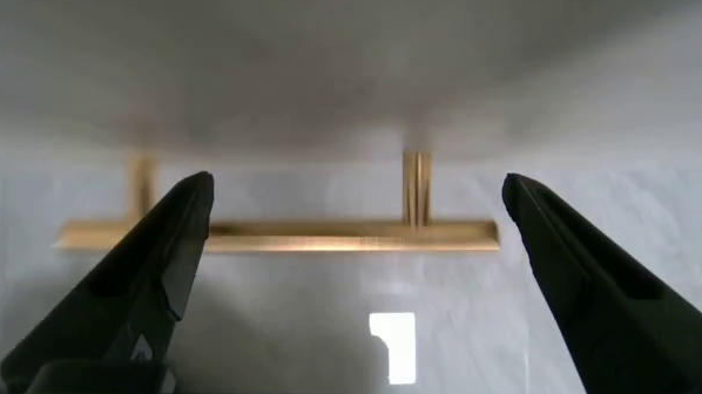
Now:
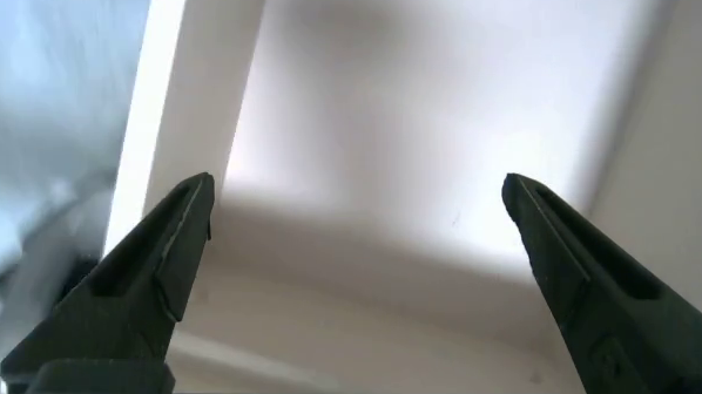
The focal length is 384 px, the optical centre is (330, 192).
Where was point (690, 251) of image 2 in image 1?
out of view
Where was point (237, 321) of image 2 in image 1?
out of view
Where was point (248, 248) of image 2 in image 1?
out of view
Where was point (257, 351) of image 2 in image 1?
out of view
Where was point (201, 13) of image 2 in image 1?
out of view
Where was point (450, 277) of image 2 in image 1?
out of view
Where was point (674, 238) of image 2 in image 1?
out of view
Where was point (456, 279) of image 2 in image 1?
out of view
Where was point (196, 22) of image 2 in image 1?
out of view
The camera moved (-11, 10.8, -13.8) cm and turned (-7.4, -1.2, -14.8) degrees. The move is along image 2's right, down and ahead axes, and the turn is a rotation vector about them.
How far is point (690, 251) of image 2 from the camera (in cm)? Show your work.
Match in image 1: out of view, so can't triangulate
Depth by eye ≈ 21.7 cm
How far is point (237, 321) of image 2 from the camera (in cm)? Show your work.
Match in image 1: out of view, so can't triangulate
Depth by eye ≈ 26.4 cm
